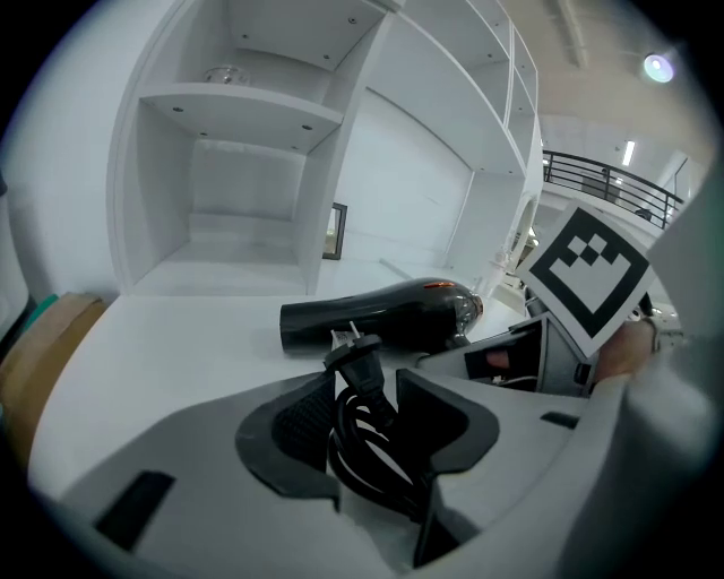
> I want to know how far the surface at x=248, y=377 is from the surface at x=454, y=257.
about 85.8 cm
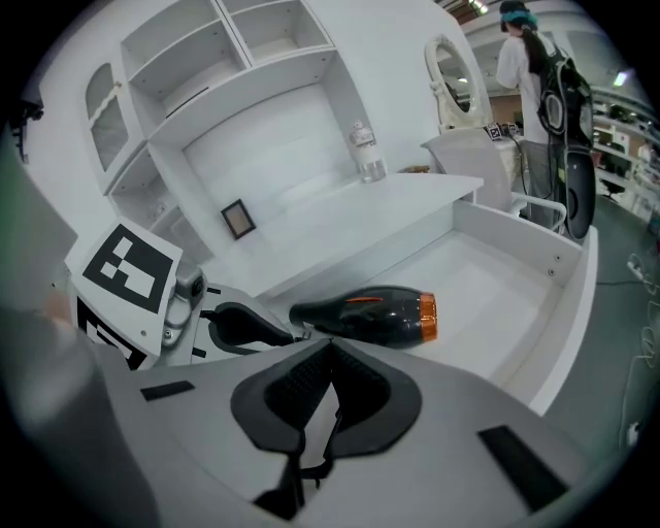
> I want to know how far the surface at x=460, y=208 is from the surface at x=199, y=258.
about 106.6 cm
